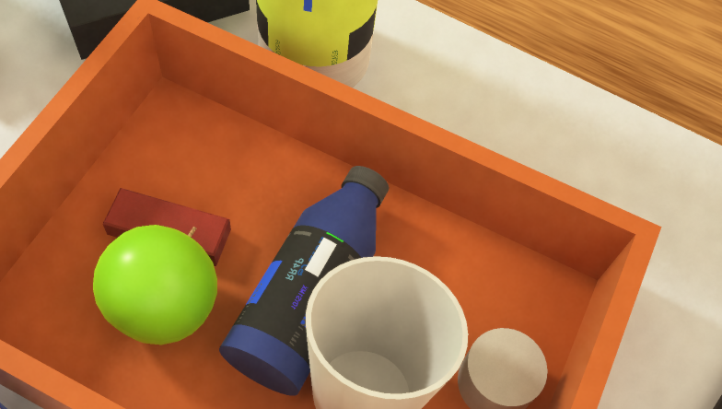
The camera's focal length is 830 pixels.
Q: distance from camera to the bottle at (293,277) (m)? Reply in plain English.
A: Measured from the camera, the bottle at (293,277) is 0.500 m away.
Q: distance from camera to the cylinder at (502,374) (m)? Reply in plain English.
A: Measured from the camera, the cylinder at (502,374) is 0.502 m away.
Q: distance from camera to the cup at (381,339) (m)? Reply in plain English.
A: Measured from the camera, the cup at (381,339) is 0.524 m away.
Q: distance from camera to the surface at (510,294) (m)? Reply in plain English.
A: Measured from the camera, the surface at (510,294) is 0.566 m away.
